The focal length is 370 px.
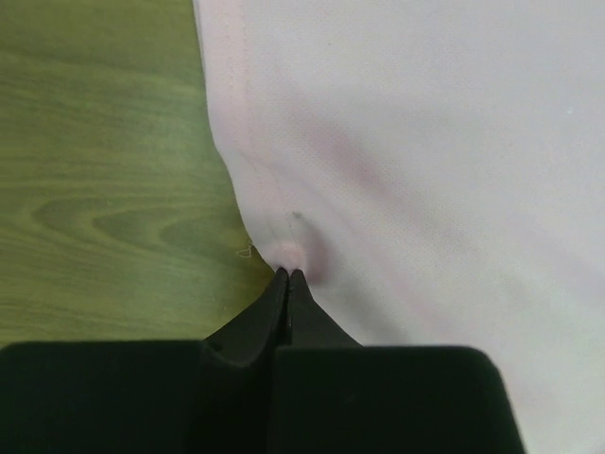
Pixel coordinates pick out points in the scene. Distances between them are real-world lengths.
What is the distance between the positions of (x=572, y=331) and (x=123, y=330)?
0.21 m

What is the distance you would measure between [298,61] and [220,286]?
97 millimetres

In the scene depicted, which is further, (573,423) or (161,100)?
(573,423)

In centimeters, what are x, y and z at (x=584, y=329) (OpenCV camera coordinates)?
(13.4, 4.7, 17.5)

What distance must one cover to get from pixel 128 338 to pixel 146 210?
0.192 ft

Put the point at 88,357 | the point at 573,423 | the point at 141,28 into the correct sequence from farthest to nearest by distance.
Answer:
the point at 573,423, the point at 141,28, the point at 88,357

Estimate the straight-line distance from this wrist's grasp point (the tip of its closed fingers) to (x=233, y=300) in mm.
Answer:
30

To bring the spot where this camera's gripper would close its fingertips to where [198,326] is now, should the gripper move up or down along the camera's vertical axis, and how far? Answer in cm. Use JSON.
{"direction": "down", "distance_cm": 2.3}

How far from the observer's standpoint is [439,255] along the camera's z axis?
0.16 metres

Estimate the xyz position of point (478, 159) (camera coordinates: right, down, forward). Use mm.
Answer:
(73, -30, 155)

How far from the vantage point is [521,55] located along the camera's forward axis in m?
0.15

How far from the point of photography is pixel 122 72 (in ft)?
0.46

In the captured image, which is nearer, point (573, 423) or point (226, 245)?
point (226, 245)

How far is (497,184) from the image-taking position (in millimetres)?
158

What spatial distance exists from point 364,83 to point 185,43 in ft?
0.23

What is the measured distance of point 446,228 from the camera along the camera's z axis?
0.524 ft

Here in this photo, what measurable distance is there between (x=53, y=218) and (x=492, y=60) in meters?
0.19

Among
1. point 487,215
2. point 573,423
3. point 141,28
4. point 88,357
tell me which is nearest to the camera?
point 88,357

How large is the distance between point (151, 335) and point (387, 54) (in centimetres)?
15.3

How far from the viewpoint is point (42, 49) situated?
13.6 centimetres

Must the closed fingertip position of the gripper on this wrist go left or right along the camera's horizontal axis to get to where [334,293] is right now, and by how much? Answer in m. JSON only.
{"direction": "right", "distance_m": 0.019}

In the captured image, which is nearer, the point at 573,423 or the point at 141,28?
the point at 141,28

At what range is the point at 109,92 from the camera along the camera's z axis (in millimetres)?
141

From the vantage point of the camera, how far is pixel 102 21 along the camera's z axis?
0.14 m

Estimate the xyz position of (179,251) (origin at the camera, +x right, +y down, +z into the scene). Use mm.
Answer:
(-53, 8, 155)

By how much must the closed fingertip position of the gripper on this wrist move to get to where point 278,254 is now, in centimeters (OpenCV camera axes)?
(-0.5, -0.9, 0.8)

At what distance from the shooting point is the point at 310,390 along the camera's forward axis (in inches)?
1.22
